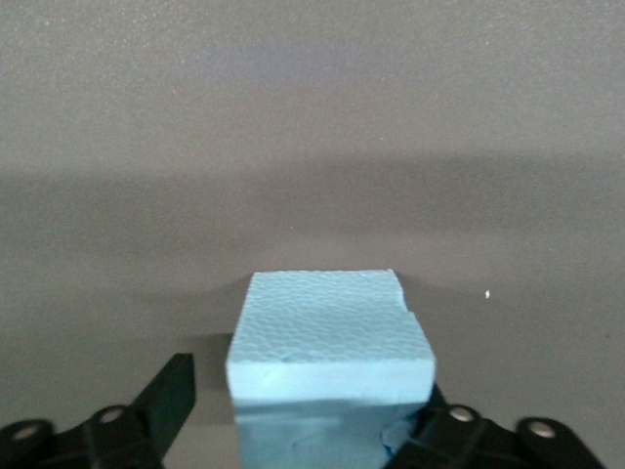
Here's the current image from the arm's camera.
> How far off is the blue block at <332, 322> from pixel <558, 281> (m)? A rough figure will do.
Around 0.11 m
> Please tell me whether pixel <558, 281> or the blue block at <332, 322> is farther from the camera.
Pixel <558, 281>
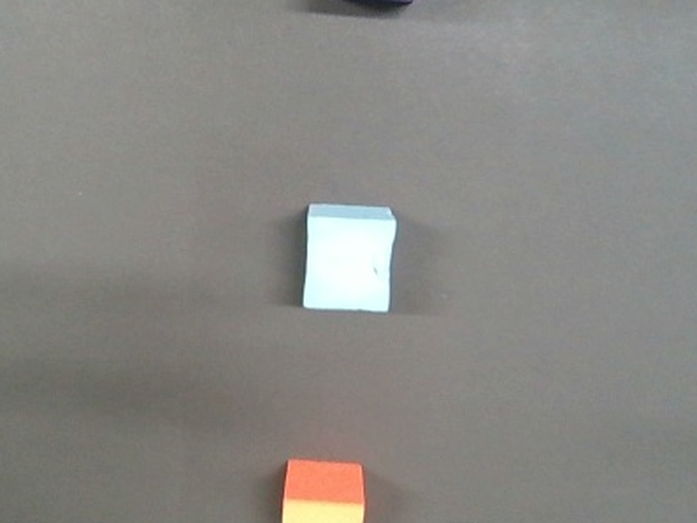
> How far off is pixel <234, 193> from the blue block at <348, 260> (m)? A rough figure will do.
Around 0.11 m
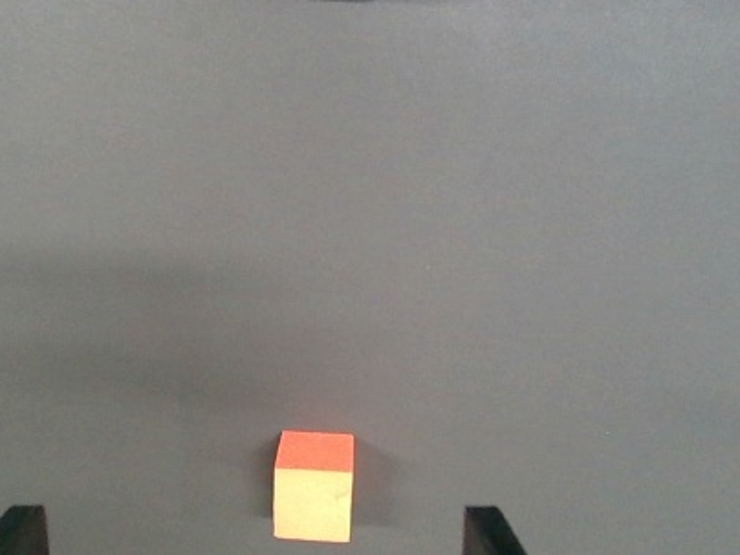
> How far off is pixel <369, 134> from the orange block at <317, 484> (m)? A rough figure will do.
Around 0.27 m
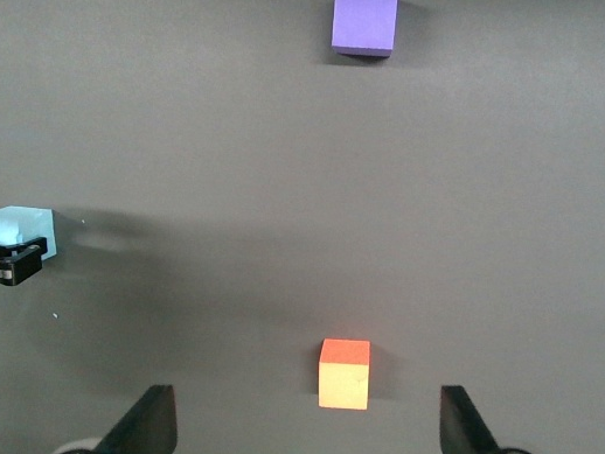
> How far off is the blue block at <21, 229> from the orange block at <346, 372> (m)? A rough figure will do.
Around 0.43 m
